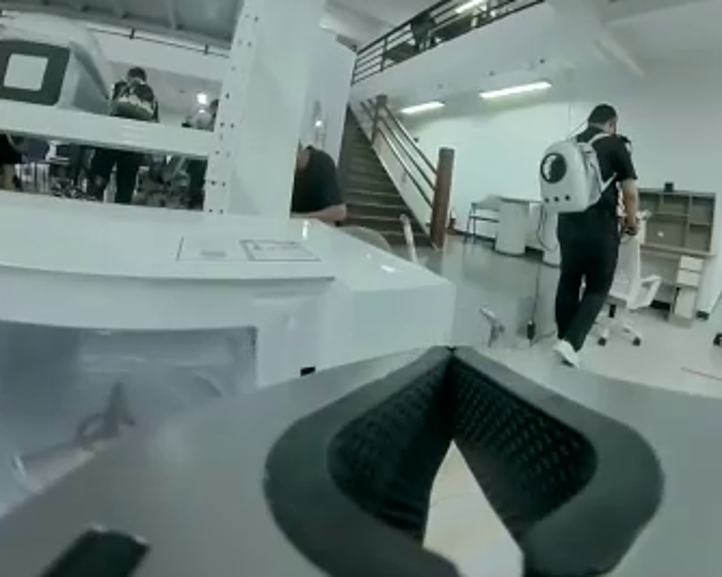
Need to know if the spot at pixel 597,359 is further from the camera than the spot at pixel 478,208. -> Nope
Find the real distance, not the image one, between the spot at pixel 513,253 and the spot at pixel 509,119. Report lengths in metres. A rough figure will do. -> 1.9
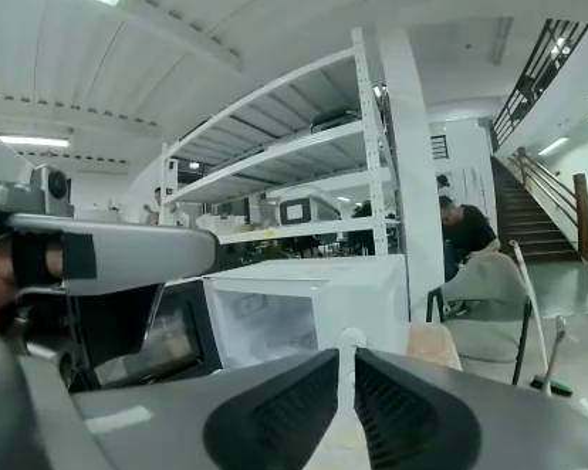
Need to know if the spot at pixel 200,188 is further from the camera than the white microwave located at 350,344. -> Yep
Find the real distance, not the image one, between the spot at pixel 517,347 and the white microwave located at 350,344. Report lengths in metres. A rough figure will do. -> 0.9
